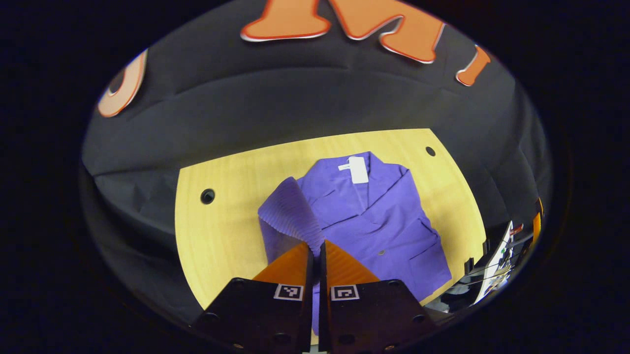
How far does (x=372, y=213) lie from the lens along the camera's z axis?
42.0 cm

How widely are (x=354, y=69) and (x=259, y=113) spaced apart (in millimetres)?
276

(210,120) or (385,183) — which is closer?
(210,120)

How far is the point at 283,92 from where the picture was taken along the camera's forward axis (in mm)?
320

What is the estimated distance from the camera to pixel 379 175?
489 mm

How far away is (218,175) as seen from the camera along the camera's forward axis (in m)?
0.490

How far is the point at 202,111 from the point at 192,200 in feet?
1.153

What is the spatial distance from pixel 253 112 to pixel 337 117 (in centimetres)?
25.3

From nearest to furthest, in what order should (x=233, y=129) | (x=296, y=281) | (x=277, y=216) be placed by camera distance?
(x=296, y=281), (x=277, y=216), (x=233, y=129)

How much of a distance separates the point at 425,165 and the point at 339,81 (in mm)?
503

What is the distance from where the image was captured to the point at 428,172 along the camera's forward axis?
51.6 centimetres

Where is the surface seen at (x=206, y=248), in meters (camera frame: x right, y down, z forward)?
(-0.334, 0.245, 0.361)

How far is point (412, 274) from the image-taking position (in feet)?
1.062

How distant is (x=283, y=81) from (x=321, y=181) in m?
0.337

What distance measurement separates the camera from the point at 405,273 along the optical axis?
1.077ft

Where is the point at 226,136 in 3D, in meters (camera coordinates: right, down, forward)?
(-0.274, -0.150, 0.418)

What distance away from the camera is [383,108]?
0.437 meters

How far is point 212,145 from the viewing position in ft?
1.415

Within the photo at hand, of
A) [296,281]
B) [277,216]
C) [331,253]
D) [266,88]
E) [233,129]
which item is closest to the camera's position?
[296,281]

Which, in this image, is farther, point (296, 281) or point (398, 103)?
point (398, 103)

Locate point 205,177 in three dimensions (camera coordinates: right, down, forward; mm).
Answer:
(-401, -9, 481)

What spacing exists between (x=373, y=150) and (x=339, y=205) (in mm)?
275

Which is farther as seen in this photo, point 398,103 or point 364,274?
point 398,103
